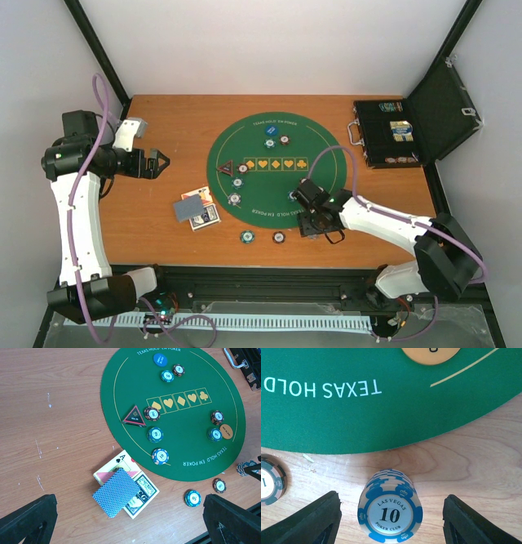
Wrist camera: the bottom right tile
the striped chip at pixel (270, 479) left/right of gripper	Left
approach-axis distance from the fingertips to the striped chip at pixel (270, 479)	3 cm
